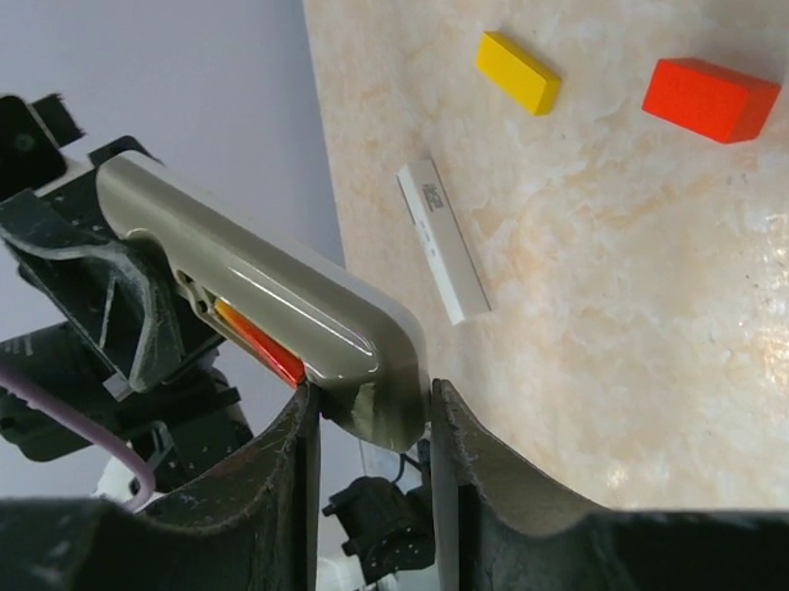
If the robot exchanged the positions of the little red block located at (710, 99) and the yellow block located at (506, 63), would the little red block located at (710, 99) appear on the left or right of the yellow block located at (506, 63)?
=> Left
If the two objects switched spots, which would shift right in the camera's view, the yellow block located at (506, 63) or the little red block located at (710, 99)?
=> The yellow block
